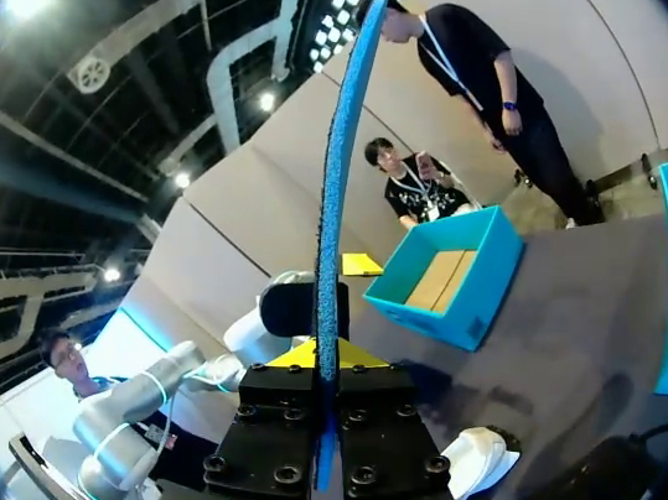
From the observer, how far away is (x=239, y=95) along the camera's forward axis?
4.895m

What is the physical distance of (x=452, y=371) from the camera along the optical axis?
476 millimetres

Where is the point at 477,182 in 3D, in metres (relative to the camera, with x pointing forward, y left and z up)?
(1.924, -1.223, 0.565)

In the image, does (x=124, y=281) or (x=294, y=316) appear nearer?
(x=294, y=316)

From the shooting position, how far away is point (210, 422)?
66.18 inches

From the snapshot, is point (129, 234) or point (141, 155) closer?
point (141, 155)

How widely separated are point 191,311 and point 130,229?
16.533 ft

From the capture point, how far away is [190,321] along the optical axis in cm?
177.6

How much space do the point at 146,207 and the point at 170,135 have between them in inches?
73.99

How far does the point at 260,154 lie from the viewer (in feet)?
5.962

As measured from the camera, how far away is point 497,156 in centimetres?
183.8

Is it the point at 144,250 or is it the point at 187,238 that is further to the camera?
the point at 144,250

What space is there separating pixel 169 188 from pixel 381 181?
5.345 metres

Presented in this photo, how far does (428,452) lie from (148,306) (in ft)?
7.293

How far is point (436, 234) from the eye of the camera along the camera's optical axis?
2.578 feet

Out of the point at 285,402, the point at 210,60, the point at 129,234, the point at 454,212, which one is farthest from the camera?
the point at 129,234

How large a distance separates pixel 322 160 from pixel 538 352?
1807 millimetres

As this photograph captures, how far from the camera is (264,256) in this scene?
5.476 ft

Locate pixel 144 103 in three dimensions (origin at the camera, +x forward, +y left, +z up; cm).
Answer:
(309.3, 328.4, 253.3)

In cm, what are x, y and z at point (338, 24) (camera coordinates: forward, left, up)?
(377.1, -12.8, 452.3)

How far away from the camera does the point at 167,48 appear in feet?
8.114

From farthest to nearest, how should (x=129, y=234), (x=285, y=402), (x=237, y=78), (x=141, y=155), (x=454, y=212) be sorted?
1. (x=129, y=234)
2. (x=237, y=78)
3. (x=141, y=155)
4. (x=454, y=212)
5. (x=285, y=402)

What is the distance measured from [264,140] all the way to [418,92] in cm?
126.9
